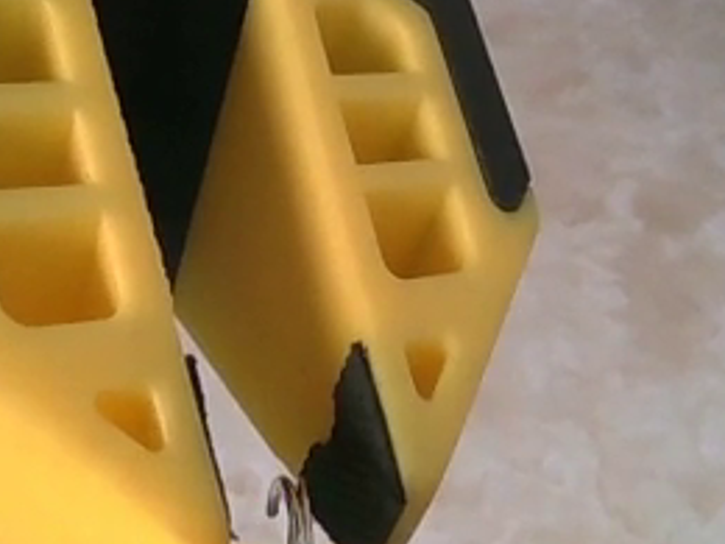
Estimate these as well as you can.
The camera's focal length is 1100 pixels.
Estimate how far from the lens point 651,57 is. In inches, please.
Somewhere near 23.7 inches.
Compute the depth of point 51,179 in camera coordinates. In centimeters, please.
Roughly 10.4 centimeters.
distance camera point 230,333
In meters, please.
The depth is 0.138 meters.
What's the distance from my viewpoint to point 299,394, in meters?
Around 0.120 meters.
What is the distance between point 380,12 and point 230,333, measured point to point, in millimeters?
Around 44 millimeters.
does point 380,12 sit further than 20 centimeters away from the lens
no
